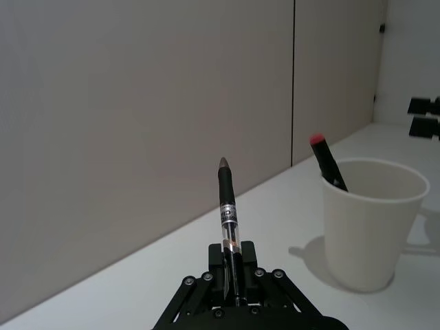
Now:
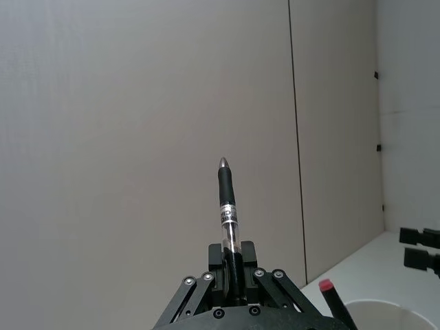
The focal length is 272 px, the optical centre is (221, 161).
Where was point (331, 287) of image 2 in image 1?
[322, 140]
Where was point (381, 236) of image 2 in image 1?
[368, 127]
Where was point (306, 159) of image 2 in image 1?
[303, 31]
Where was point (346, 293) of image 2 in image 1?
hidden
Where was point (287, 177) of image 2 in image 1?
[279, 50]
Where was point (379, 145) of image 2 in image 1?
[382, 25]
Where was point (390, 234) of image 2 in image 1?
[378, 125]
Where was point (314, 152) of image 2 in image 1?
[312, 23]
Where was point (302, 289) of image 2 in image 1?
[287, 170]
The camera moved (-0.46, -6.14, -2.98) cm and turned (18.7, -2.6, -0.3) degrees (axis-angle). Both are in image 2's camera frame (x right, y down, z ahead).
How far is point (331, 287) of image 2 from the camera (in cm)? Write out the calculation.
Same point in image 1: (322, 140)
Lens distortion: small
Without the rotation = (322, 140) rotated by (-18.7, 2.6, 0.3) degrees = (339, 231)
Shift in y = 231 - 287 = -56 px
Pixels from centre = 231 - 161 = 70 px
Depth = (focal length * move down - pixels from centre * move ahead) / shift = (272 * (-6.14) - 70 * (-2.98)) / (-56) = (-1670.08 - (-208.6)) / (-56) = -1461.48 / (-56) = 26.1 cm
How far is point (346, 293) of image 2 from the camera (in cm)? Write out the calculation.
Same point in image 1: hidden, so can't triangulate
Estimated depth ≈ 50.8 cm
